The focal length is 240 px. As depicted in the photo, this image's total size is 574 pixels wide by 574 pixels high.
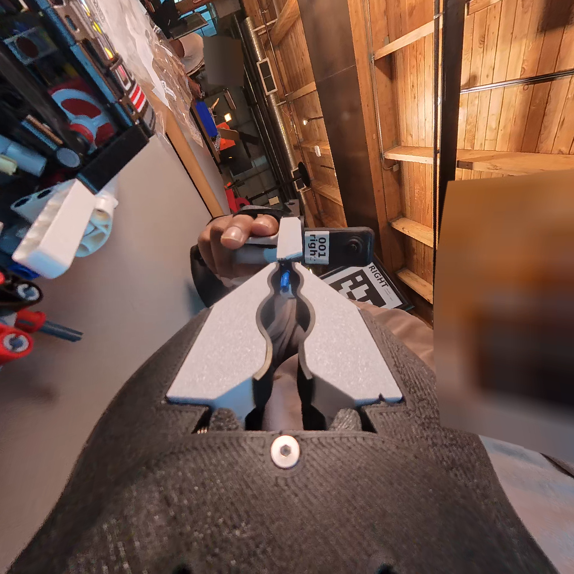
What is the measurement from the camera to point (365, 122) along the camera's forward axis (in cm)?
355.4

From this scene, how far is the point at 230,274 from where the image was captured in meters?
0.24

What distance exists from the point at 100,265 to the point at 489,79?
11.824 feet

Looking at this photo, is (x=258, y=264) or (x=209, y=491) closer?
(x=209, y=491)

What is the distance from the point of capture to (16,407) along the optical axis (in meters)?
0.08

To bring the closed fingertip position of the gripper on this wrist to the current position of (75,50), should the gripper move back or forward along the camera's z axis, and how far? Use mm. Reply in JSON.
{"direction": "back", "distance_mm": 72}

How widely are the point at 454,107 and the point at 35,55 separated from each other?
3.33 metres

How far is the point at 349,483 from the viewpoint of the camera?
0.05 metres

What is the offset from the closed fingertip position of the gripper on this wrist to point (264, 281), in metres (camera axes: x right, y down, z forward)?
(-0.011, 0.012, -0.039)

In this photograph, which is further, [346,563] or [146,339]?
[146,339]

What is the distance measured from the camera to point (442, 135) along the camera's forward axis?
2.52 metres

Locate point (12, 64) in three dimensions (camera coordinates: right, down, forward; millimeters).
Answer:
(-77, -62, 67)

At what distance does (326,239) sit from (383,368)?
22.5cm

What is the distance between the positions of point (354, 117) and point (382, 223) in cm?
175.3

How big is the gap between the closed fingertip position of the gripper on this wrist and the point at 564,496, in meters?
0.31

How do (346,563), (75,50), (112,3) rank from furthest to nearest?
(112,3)
(75,50)
(346,563)

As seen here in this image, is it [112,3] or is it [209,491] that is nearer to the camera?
[209,491]

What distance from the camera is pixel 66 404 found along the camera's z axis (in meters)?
0.09

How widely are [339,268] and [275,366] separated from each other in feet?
1.69

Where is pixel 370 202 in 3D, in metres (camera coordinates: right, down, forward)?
(1.490, -1.495, 4.279)

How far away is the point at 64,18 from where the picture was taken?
0.08 m

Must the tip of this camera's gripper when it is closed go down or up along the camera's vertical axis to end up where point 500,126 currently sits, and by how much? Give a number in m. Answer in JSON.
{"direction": "up", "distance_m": 1.597}

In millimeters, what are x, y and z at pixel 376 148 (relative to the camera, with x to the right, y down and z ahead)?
(1409, -2176, 3790)

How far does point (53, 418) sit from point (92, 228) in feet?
0.23

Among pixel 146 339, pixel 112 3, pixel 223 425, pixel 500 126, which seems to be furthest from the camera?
pixel 500 126

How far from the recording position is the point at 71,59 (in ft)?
0.27

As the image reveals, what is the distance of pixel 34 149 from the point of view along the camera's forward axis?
0.08m
